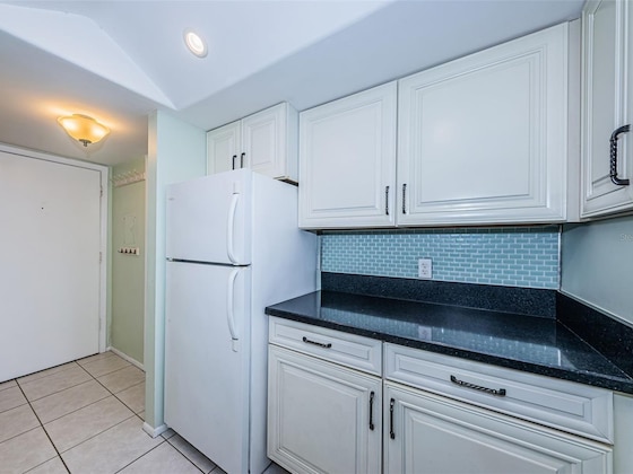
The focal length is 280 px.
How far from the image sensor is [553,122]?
1.16 meters

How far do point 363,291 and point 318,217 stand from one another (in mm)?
594

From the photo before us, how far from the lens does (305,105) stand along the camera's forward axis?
1706 millimetres

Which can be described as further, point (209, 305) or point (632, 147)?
point (209, 305)

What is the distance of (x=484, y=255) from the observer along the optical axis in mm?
1546

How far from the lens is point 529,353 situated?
0.98 m

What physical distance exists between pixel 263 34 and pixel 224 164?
93 cm

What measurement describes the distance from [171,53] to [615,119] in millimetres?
1810

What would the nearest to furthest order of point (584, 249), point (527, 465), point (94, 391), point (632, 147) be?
point (632, 147), point (527, 465), point (584, 249), point (94, 391)

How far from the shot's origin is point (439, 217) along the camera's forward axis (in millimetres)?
1365

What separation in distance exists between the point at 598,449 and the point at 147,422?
7.46 ft

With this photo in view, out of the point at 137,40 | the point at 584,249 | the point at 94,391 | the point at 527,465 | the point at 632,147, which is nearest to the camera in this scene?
the point at 632,147

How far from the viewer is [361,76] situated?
4.71 feet

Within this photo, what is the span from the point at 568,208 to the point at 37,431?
3219 millimetres

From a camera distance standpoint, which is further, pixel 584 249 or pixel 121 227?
pixel 121 227

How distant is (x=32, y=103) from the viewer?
1.61m

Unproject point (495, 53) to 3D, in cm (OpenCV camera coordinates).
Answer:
(76, -79, 125)

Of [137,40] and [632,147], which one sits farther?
[137,40]

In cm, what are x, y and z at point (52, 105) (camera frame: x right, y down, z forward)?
(-168, -83, 165)

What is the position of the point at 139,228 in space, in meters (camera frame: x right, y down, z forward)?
(-1.81, -0.09, 2.70)

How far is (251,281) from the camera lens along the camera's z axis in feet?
4.72

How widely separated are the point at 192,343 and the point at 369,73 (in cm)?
177

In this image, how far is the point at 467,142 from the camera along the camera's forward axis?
4.28ft
